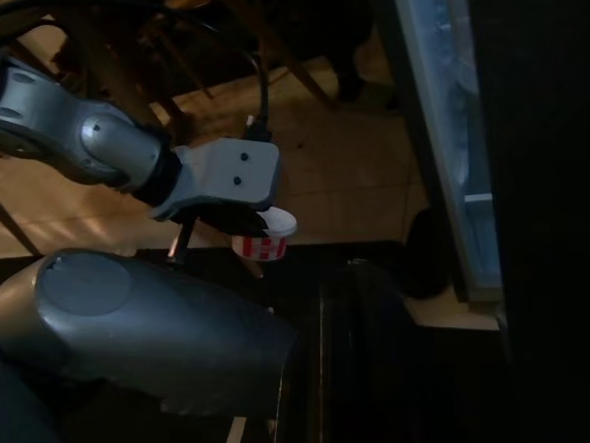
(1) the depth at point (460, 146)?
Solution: 60.5 centimetres.
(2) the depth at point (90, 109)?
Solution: 30.6 centimetres.
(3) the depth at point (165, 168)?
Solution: 33.0 centimetres.
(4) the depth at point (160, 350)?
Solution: 27.4 centimetres.
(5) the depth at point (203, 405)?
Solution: 30.1 centimetres.
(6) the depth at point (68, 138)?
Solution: 29.8 centimetres.
